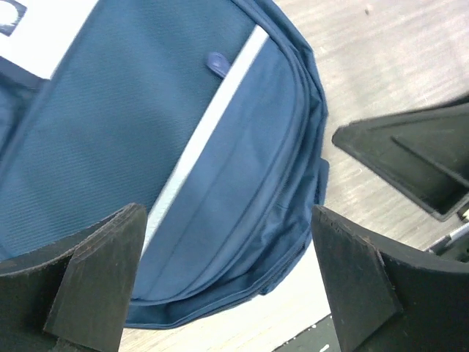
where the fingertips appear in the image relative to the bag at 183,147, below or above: below
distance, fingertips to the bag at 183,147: 9.2 cm
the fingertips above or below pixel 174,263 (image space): above
